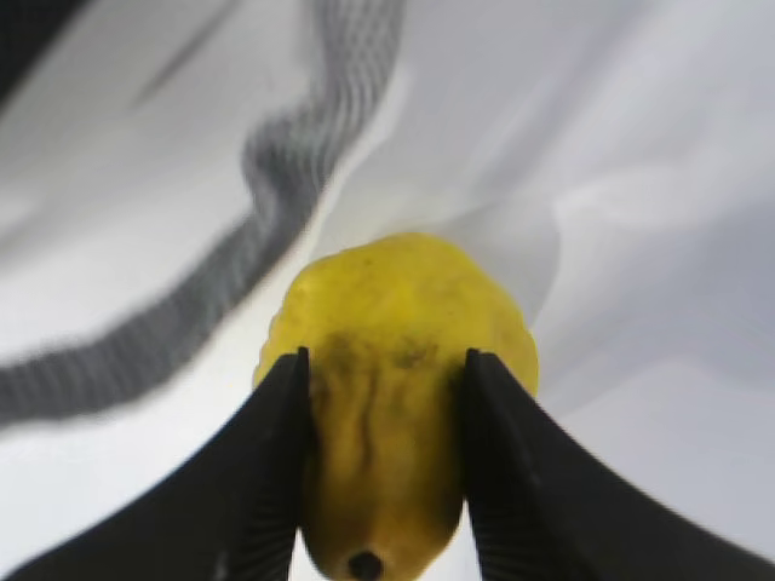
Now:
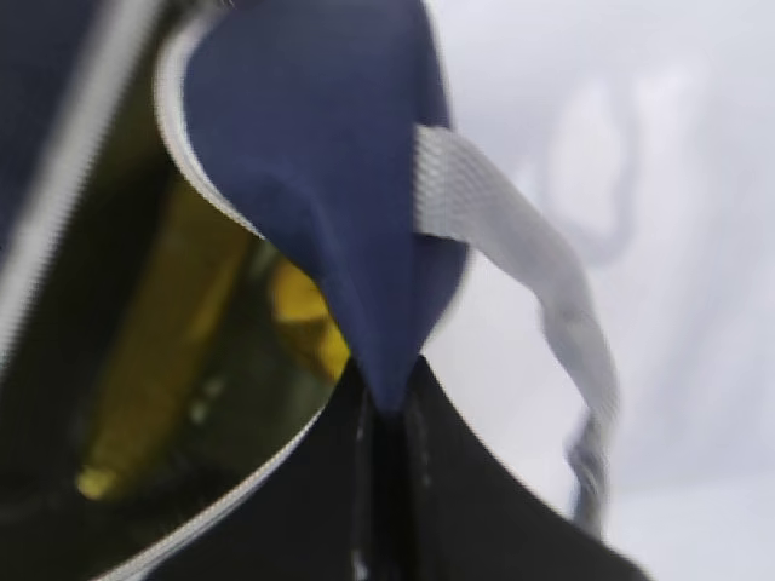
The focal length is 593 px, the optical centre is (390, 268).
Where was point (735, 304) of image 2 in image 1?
out of view
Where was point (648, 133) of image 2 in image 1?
out of view
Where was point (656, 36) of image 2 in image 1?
out of view
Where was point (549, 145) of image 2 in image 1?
out of view
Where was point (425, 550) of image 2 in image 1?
on the gripper
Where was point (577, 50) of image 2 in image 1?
out of view
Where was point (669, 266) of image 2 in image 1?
out of view
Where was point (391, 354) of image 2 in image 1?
moved
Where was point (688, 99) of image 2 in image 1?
out of view
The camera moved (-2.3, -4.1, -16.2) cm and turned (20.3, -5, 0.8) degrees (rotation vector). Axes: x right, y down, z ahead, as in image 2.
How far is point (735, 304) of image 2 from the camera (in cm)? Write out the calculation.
Match in image 1: out of view, so can't triangulate
Depth ~ 32.3 cm
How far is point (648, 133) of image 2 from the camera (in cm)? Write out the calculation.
Match in image 1: out of view, so can't triangulate
Depth ~ 34.1 cm
